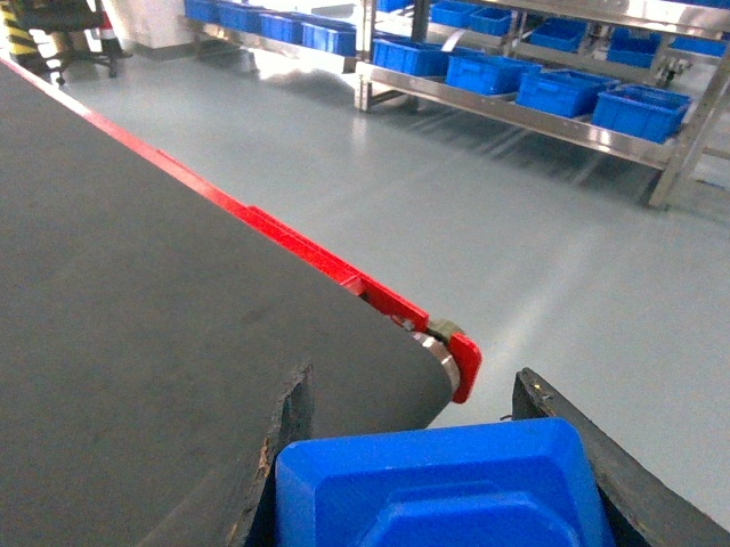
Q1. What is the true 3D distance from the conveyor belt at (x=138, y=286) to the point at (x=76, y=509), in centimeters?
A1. 26.0 cm

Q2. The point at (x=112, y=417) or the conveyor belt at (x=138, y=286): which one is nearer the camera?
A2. the point at (x=112, y=417)

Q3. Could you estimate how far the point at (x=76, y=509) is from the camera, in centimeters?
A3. 33.2 cm

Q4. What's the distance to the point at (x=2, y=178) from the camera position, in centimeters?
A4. 70.9 cm

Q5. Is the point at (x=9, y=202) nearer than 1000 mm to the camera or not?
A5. yes

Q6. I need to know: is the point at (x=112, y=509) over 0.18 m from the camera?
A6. yes

